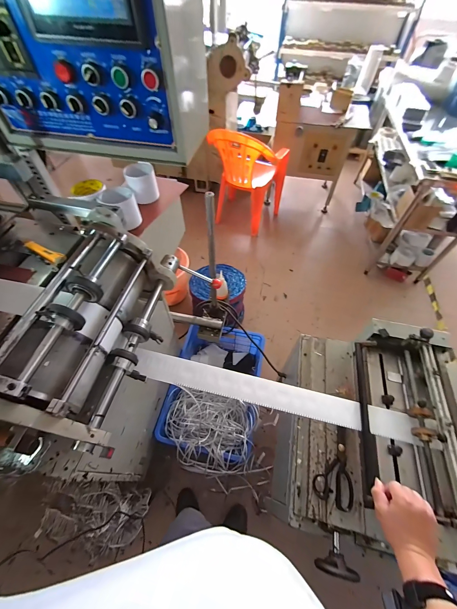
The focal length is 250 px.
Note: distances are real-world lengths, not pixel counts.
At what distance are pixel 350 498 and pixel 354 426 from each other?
17.5cm

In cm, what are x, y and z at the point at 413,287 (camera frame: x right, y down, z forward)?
(136.0, -12.3, 182.8)

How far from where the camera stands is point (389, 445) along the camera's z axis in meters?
0.592

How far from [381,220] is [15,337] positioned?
2138mm

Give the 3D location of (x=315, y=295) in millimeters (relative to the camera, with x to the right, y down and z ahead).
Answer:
(617, -66, 1767)

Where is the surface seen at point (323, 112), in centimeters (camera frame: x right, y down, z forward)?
(75.9, -152.8, 197.5)

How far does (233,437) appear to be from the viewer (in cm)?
108.5

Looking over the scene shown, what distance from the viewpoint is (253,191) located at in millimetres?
1883

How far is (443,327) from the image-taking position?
1.646m

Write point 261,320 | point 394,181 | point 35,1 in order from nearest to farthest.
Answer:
point 35,1 < point 261,320 < point 394,181

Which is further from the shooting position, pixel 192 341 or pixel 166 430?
pixel 192 341

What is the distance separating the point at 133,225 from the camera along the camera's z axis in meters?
0.643

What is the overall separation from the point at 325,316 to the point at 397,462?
1.137 m

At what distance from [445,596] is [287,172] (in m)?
2.271

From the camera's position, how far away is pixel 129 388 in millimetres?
768

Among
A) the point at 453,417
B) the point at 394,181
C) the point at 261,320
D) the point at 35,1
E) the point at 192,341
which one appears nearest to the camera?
the point at 35,1

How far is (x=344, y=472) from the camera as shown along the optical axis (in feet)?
2.100

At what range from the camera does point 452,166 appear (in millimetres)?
1280

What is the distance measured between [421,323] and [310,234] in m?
1.036

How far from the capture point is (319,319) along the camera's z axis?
163.8cm

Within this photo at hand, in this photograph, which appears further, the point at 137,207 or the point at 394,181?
the point at 394,181

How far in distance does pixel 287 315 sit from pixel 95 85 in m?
1.466
